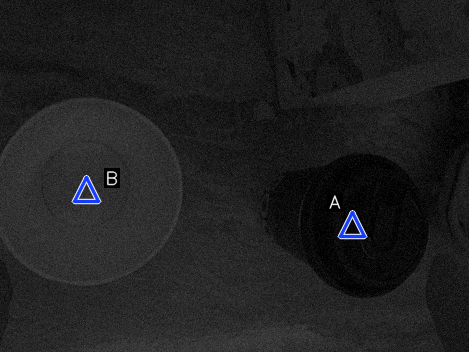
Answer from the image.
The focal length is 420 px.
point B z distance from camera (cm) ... 29.7
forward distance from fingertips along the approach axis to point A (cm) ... 12.8
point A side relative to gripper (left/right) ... right
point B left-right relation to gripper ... left
